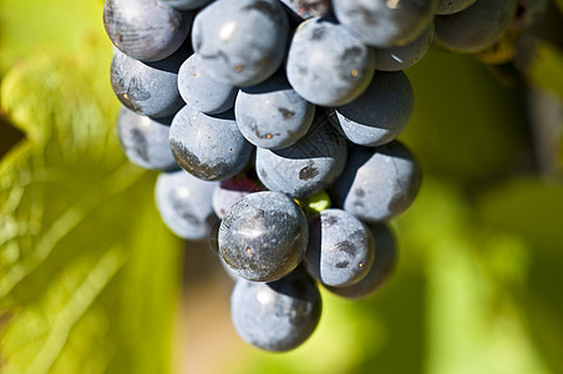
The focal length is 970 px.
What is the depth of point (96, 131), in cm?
19.1
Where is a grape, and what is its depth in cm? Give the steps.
Location: (275, 311)
Edge pixels: (231, 317), (320, 306)
Apparent size = sqrt((320 - 231)^2 + (317 - 306)^2) = 90 px
True size ≈ 1.4 cm
Distance = focal length * true size / apparent size = 970 * 1.4 / 90 = 15.1 cm
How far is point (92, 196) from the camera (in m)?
0.188
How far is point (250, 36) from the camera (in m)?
0.121
